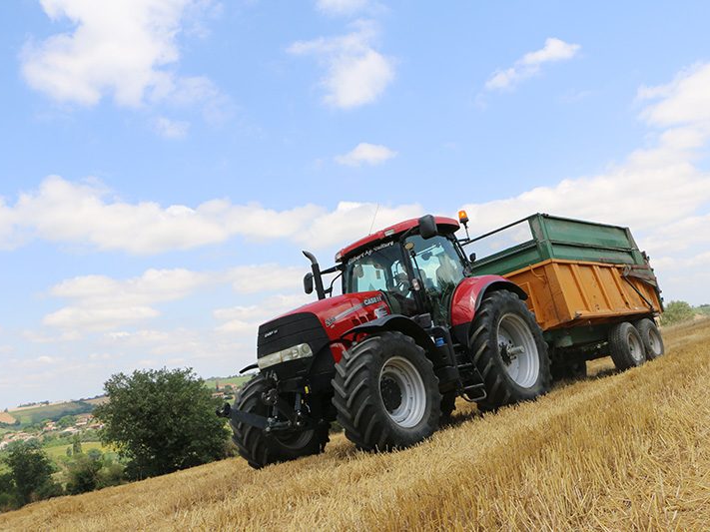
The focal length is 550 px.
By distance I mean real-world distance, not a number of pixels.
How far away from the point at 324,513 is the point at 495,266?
6.67m

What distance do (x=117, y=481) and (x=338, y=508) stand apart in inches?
1233

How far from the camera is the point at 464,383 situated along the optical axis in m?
6.32

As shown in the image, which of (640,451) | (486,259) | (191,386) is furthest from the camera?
(191,386)

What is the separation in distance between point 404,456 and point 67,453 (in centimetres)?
6148

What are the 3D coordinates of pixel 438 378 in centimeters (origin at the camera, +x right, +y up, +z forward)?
(89, -120, 590)

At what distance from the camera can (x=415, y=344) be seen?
5439 millimetres

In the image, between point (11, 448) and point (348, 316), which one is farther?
point (11, 448)

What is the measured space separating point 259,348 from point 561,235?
211 inches

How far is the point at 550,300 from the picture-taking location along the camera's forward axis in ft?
26.6

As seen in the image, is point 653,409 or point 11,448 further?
point 11,448

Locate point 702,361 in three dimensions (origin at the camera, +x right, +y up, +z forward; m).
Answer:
(3.96, -1.09, 6.38)

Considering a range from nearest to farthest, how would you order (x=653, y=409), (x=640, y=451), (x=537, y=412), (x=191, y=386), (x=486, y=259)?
(x=640, y=451) → (x=653, y=409) → (x=537, y=412) → (x=486, y=259) → (x=191, y=386)

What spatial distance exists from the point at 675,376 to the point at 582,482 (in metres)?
3.56

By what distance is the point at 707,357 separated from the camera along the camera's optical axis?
6.73 metres

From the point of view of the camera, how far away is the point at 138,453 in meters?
30.7

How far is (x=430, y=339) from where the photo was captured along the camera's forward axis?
5.79m

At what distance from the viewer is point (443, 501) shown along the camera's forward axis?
2417 millimetres

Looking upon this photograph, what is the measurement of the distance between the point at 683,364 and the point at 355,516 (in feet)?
17.9

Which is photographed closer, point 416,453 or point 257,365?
point 416,453

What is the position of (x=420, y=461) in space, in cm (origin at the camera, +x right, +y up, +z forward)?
(46, -137, 388)

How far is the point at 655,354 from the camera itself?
33.4ft

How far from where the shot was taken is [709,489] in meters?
2.38
